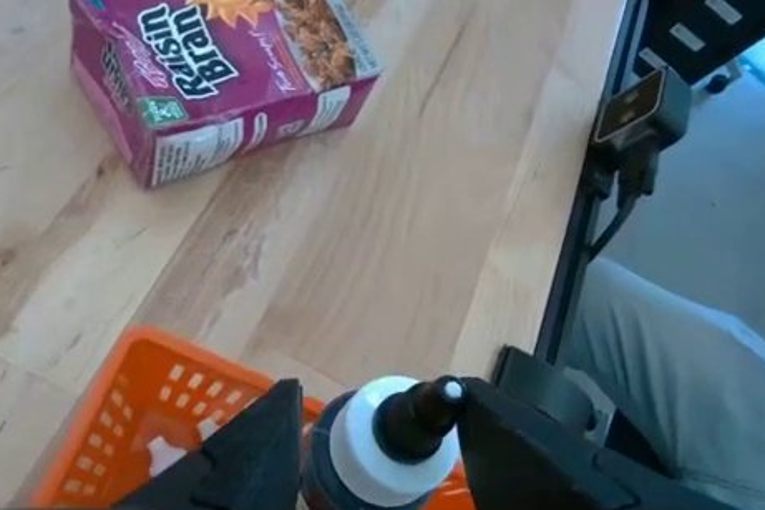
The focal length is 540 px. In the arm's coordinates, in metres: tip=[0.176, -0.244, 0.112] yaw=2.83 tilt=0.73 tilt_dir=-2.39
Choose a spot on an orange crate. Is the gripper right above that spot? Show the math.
Orange crate: pixel (150, 434)
Going straight down, the gripper lands at: (376, 396)
Offset right in the image ~ -0.034 m
Offset up in the image ~ -0.003 m
Image right, in the arm's axes = (cos(yaw), sin(yaw)) = (cos(2.83), sin(2.83)) = (-0.952, 0.307)
Image up, in the arm's axes = (-sin(yaw), cos(yaw)) = (-0.307, -0.952)
Move = offset right * image right + offset up * image up = -0.034 * (-0.952, 0.307) + (-0.003) * (-0.307, -0.952) = (0.033, -0.008) m
Goal = tip + move = (0.176, -0.244) + (0.033, -0.008) = (0.209, -0.252) m
Distance to move = sqrt(0.033**2 + (-0.008)**2) = 0.034 m
Lined up (within 0.02 m)? 0.034 >= 0.02, so no
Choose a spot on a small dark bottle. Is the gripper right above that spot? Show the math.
Small dark bottle: pixel (370, 464)
Going straight down, the gripper lands at: (376, 396)
Offset right in the image ~ 0.001 m
Offset up in the image ~ -0.013 m
Image right, in the arm's axes = (cos(yaw), sin(yaw)) = (cos(2.83), sin(2.83)) = (-0.952, 0.307)
Image up, in the arm's axes = (-sin(yaw), cos(yaw)) = (-0.307, -0.952)
Move = offset right * image right + offset up * image up = 0.001 * (-0.952, 0.307) + (-0.013) * (-0.307, -0.952) = (0.003, 0.013) m
Goal = tip + move = (0.176, -0.244) + (0.003, 0.013) = (0.179, -0.231) m
Distance to move = sqrt(0.003**2 + 0.013**2) = 0.013 m
Lined up (within 0.02 m)? 0.013 < 0.02, so yes
